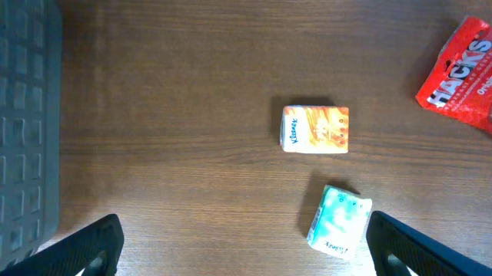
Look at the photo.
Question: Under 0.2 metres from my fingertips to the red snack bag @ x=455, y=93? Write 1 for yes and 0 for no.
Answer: 0

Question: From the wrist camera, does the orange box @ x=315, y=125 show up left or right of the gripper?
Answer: right

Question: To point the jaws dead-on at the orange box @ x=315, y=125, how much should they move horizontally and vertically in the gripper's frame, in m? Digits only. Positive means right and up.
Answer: [0.081, -0.042]

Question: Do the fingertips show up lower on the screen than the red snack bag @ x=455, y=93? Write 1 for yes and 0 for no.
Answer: 1

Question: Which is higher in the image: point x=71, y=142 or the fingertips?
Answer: point x=71, y=142

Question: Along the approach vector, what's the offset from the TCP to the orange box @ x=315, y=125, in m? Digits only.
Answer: 0.197

